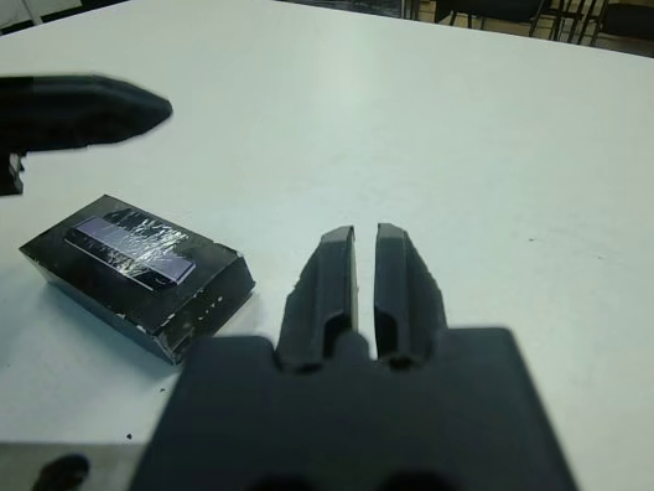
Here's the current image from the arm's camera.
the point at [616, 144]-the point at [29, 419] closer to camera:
point at [29, 419]
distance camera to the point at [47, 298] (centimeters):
21.5
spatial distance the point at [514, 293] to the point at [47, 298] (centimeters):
25.6
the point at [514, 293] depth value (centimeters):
19.1
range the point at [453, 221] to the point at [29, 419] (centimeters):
24.0
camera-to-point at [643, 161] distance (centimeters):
26.5
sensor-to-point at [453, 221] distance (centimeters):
23.6
